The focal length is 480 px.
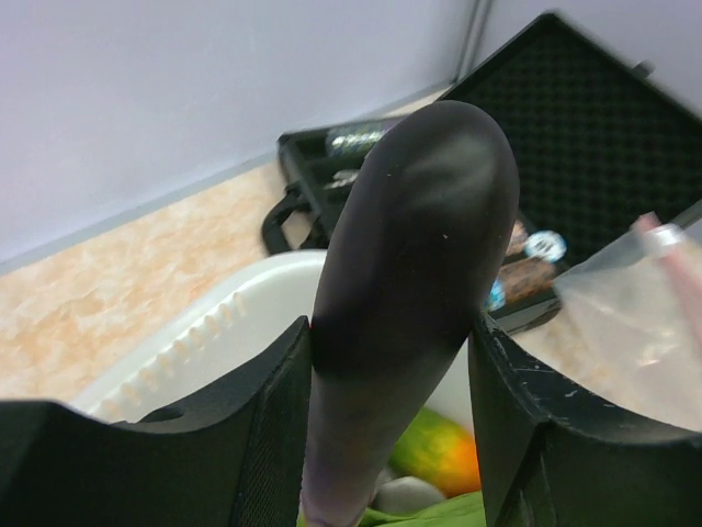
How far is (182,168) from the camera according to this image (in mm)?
585

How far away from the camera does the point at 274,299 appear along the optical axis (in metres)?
0.339

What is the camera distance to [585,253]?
1.612 feet

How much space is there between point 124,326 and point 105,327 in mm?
16

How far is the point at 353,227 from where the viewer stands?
11.9cm

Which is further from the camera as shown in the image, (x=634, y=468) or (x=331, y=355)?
(x=331, y=355)

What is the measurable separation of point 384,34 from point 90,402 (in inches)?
23.32

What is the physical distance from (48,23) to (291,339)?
42.6cm

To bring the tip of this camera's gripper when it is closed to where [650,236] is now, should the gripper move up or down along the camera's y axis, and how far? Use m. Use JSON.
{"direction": "up", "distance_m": 0.034}

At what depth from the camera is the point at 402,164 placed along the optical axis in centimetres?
10.7

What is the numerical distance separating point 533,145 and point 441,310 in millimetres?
505

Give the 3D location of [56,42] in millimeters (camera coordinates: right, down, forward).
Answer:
(-246, -186, 419)

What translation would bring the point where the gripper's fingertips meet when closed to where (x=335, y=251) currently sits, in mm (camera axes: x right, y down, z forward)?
(-18, -22, -20)

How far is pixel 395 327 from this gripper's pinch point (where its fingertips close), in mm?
25

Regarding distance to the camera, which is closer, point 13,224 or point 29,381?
point 29,381

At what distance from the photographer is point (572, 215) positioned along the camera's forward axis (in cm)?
51.0

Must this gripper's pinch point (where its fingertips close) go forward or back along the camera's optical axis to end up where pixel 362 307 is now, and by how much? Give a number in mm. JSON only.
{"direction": "back", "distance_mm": 26}

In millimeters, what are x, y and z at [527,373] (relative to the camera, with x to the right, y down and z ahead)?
(36, 22, 93)

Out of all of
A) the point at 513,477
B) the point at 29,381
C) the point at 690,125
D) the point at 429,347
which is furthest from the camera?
the point at 690,125

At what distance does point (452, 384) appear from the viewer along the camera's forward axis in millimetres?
355

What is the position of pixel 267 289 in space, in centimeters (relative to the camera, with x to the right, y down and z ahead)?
(-5.6, 1.8, 33.1)

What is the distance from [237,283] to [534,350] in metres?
0.318

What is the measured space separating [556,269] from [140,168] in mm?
466

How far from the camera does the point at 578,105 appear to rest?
539mm

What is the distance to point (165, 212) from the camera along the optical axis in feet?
1.851

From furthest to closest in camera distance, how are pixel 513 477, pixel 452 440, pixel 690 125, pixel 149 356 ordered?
pixel 690 125 > pixel 452 440 > pixel 149 356 > pixel 513 477

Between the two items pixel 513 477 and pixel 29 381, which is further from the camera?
pixel 29 381
